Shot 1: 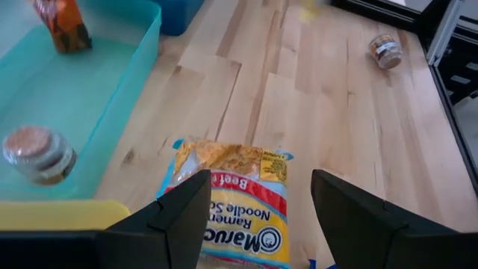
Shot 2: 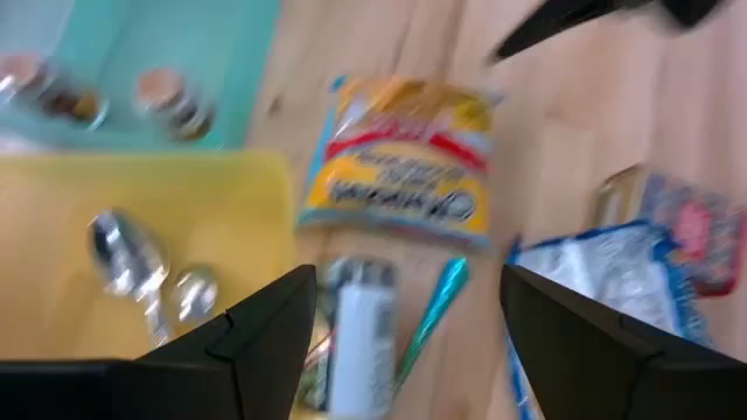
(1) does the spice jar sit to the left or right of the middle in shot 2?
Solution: Left.
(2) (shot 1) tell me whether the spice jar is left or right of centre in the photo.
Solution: Left.
